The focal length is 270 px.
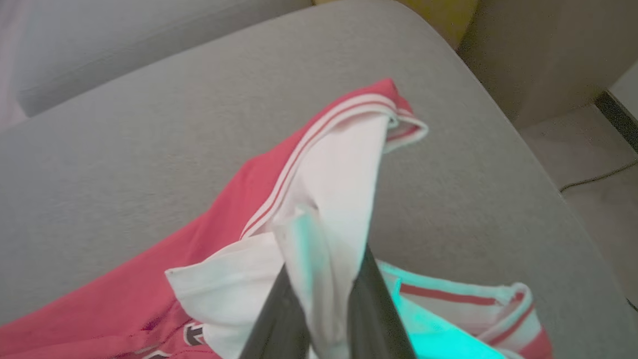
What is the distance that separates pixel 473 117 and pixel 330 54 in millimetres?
163

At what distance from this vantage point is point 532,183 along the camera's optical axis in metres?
0.212

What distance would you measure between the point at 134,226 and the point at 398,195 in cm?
22.9

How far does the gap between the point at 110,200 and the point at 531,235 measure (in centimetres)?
35.9

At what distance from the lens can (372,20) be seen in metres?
0.331

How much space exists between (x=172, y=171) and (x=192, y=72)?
0.137m

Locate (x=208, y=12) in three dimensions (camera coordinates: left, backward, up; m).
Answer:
(0.179, -0.463, 0.271)

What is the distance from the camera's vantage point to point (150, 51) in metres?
0.472

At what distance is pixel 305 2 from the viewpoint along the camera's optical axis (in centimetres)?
50.1

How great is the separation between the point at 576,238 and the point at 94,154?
444mm

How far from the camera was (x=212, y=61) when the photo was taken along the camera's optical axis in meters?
0.335

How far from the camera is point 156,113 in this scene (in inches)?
11.98

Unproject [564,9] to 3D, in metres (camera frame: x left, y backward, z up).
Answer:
(-0.363, -0.392, 0.252)

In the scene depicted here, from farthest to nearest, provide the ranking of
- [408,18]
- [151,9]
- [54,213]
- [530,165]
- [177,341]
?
[151,9], [408,18], [54,213], [530,165], [177,341]

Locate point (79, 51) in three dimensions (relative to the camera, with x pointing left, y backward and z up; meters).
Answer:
(0.403, -0.470, 0.216)

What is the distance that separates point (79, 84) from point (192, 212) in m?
0.430

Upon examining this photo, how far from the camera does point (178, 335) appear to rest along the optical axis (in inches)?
7.20

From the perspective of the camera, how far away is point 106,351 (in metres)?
0.180

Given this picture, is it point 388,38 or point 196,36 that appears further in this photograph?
point 196,36

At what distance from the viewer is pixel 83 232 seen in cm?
24.6

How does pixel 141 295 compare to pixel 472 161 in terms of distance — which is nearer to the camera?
pixel 141 295

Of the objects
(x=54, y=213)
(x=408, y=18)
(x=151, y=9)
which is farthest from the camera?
(x=151, y=9)

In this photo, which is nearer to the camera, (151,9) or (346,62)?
(346,62)
